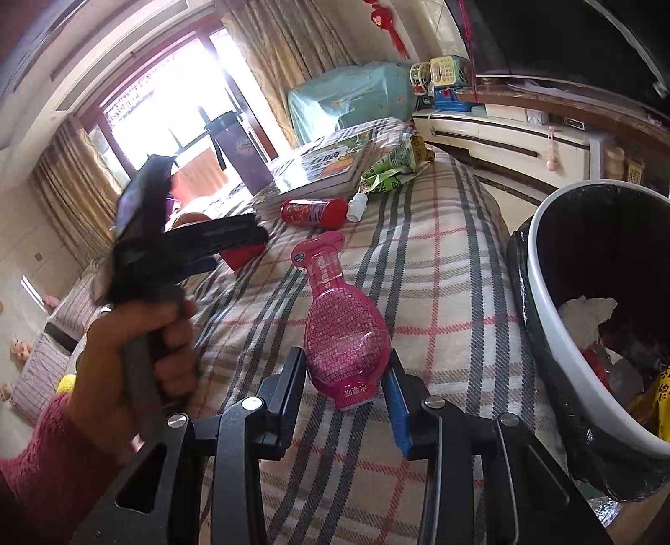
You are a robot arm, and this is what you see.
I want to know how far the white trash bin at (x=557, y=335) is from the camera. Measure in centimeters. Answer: Maybe 7.4 centimeters.
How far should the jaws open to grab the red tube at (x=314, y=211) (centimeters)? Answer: Close to 3.0 centimeters.
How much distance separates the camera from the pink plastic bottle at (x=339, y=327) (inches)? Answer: Depth: 4.6 inches.
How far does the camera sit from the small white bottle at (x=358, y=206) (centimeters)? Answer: Somewhere near 24.2 centimeters.
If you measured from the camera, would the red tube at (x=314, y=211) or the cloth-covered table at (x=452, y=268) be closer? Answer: The cloth-covered table is closer.
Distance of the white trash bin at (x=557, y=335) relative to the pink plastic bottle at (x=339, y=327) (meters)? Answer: Estimated: 0.097 meters.
